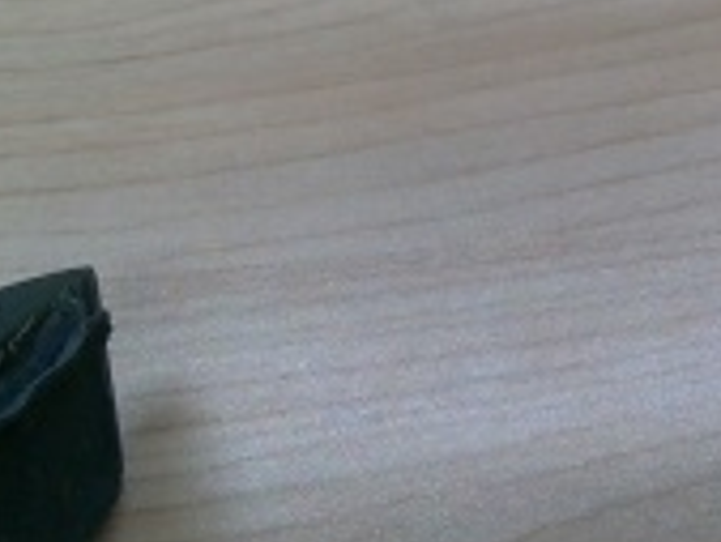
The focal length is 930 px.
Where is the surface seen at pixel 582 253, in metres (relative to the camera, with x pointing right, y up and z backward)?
(0.025, 0.002, -0.102)

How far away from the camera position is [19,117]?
0.385 feet

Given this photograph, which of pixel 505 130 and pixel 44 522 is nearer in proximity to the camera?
pixel 44 522

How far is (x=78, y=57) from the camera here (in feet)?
0.40

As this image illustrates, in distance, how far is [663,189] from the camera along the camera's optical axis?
0.10 m

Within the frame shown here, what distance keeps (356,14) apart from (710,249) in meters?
0.05

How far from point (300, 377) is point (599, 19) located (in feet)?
0.19

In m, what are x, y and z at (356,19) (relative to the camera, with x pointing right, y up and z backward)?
(0.000, 0.032, -0.119)

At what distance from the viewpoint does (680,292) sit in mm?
99

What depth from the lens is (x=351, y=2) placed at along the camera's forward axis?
0.394 ft

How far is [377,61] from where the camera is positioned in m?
0.12

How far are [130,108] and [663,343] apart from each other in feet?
0.23

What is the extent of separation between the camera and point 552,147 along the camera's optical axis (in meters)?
0.11

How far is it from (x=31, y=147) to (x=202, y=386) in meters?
0.04

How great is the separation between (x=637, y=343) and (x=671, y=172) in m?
0.02

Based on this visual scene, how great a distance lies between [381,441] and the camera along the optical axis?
9.6 centimetres

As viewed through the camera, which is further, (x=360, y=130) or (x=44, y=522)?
(x=360, y=130)

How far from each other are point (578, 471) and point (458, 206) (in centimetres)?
3.3

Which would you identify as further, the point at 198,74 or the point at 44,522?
the point at 198,74

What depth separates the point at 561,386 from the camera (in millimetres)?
97

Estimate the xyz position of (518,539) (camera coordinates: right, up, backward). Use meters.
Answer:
(0.016, -0.027, -0.091)
